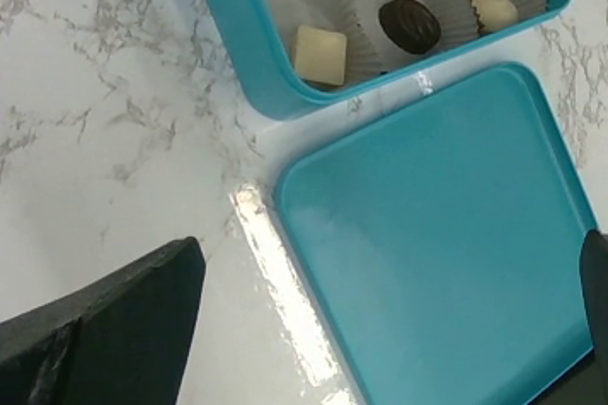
On the horizontal axis of the image, the teal box at <276, 91> is positioned relative to the gripper on the left.
For the lid to get to the teal box at <276, 91>, it must be dragged across the image to the left.
